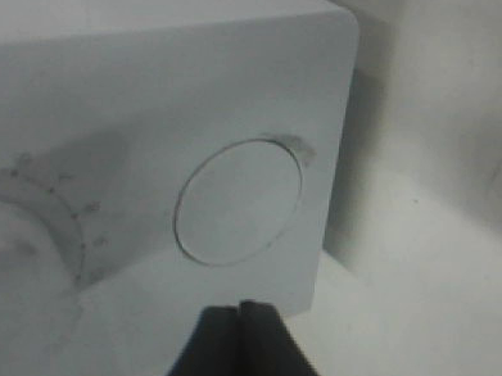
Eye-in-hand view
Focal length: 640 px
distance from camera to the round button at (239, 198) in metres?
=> 0.149 m
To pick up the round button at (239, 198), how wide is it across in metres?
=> 0.034 m
